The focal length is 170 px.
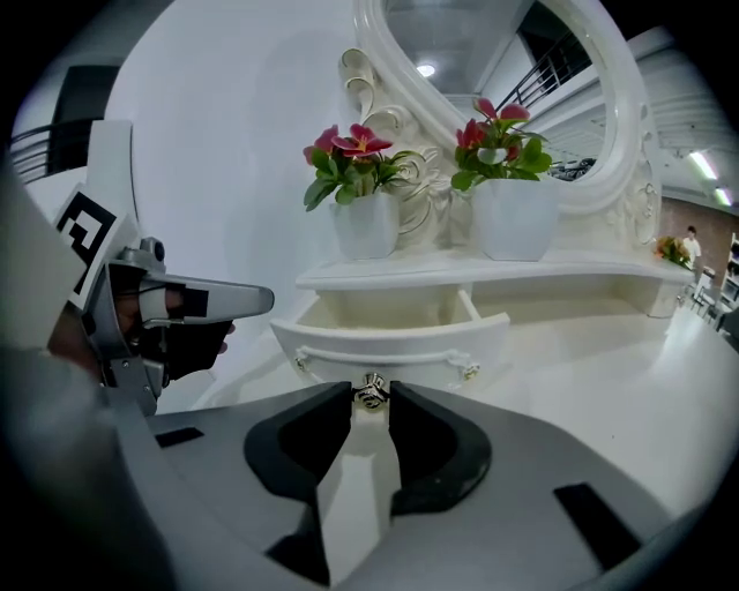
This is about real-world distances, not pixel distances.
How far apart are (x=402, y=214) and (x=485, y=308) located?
173 mm

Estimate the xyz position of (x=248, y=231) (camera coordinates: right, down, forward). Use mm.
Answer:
(-271, -141, 330)

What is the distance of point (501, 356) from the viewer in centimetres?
14.5

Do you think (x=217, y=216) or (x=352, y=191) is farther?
(x=217, y=216)

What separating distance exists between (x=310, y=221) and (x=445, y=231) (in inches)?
9.26

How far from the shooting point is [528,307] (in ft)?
0.647

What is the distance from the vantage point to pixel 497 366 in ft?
0.447

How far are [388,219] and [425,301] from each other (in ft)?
0.301

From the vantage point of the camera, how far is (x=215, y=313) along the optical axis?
0.099 meters

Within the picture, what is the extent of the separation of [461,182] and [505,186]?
0.275ft

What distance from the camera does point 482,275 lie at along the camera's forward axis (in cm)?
12.4

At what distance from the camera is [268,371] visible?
0.192 m

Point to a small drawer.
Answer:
(392, 336)

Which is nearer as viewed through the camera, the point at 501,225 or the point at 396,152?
the point at 501,225

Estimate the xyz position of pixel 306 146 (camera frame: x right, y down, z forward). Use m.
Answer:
(-0.112, -0.261, 0.241)

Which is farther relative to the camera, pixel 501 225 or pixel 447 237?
pixel 447 237

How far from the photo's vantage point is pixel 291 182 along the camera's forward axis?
0.275 meters

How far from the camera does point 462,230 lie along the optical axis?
8.77 inches
